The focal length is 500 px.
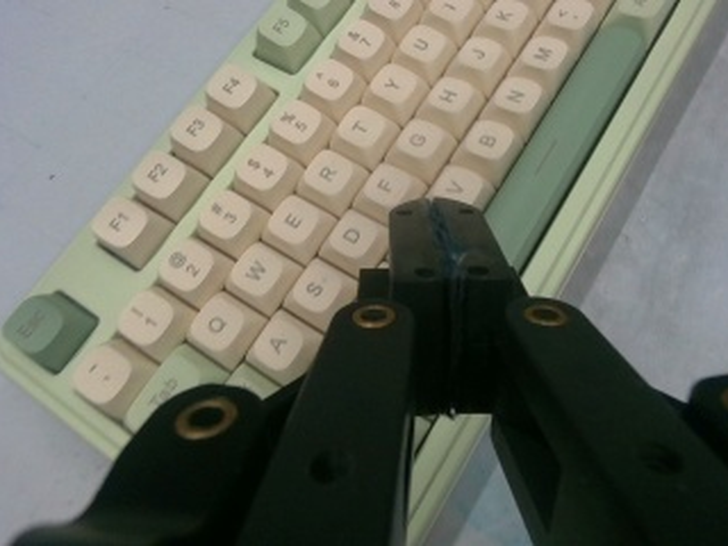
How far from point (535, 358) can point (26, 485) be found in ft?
0.605

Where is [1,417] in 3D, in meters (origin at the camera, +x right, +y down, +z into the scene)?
(-0.129, 0.052, 0.186)

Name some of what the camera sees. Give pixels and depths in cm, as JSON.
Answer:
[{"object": "green space bar", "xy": [558, 146], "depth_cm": 14.4}, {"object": "cream letter keys", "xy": [299, 228], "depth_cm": 15.1}]

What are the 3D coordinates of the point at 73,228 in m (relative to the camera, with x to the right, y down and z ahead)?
(-0.118, -0.018, 0.211)

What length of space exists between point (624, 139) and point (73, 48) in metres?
0.255

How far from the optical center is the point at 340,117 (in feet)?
0.541

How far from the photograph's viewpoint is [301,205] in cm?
15.3

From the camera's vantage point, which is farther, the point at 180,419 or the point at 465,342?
the point at 465,342

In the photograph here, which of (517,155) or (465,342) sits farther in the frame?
(517,155)

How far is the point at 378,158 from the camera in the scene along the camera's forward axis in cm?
15.9

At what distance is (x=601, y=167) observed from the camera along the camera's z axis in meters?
0.147

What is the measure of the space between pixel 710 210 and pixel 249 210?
150 millimetres

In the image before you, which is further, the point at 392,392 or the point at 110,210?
the point at 110,210

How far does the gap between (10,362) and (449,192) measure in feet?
0.469

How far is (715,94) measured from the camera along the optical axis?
16.9cm

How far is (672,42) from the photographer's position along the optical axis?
15.8 centimetres

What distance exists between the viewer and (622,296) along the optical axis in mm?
152

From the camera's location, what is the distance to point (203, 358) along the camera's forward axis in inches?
5.75
